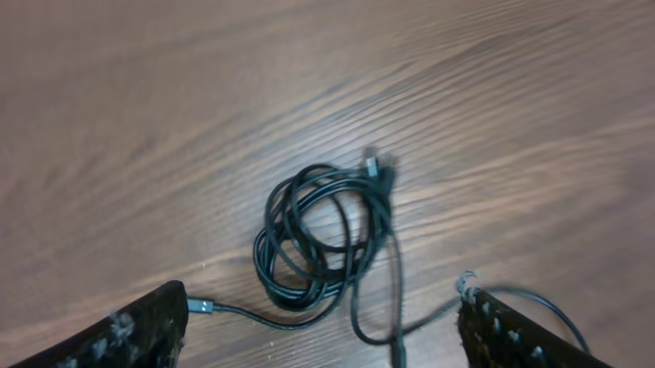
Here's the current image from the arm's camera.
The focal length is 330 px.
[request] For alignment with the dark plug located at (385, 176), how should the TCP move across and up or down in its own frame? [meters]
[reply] Move the gripper 0.051 meters to the right and 0.052 meters down.
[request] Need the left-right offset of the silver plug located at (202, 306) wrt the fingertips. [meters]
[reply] 0.103 meters to the left.
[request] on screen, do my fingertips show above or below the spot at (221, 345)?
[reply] The fingertips appear above the spot at (221, 345) in the picture.
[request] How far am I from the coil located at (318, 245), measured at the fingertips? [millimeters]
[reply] My estimate: 184 millimeters.
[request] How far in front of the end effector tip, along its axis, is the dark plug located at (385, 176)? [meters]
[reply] Estimated 0.198 meters.
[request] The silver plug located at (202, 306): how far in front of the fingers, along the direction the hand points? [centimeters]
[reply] Something like 12.9 centimeters.
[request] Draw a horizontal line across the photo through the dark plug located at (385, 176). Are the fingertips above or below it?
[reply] The fingertips appear below the dark plug located at (385, 176) in the photo.
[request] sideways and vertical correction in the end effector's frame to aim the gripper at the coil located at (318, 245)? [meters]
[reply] The sideways and vertical offset from the gripper's axis to the coil located at (318, 245) is 0.008 meters to the left and 0.097 meters down.
